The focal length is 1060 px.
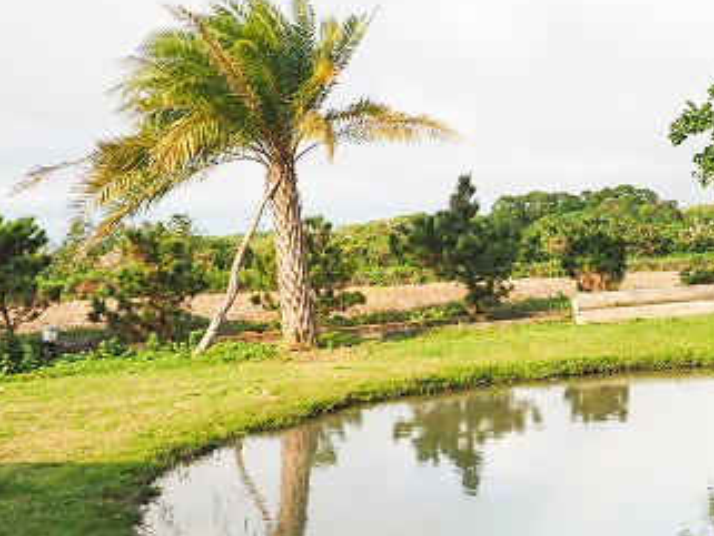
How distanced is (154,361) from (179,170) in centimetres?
343

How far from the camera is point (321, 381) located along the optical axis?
1557 centimetres

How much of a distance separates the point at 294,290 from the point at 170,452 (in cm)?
773

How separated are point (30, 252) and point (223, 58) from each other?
4.84m

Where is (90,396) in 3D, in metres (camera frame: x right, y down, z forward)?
(-3.51, 1.72, 15.27)

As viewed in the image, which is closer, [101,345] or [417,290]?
[101,345]

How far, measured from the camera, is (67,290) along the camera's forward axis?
27.6 meters

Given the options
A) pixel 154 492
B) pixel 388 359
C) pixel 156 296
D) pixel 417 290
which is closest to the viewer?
pixel 154 492

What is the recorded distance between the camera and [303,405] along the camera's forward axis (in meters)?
14.0

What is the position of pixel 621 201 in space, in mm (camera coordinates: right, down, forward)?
(10259, -2586, 40046)

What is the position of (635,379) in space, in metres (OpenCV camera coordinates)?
(4.04, 1.63, 15.07)

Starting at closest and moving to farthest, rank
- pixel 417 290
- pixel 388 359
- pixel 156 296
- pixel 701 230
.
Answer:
pixel 388 359 < pixel 156 296 < pixel 417 290 < pixel 701 230

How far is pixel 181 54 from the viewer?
63.4 feet

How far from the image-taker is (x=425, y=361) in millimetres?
16595

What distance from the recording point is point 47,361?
19141mm

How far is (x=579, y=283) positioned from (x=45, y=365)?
11.3 m

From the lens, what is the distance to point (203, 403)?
14352mm

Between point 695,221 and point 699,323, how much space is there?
19.0 metres

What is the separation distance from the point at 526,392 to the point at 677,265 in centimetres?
1463

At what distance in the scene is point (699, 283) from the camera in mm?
23891

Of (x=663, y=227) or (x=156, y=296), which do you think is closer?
(x=156, y=296)

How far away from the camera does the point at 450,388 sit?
599 inches
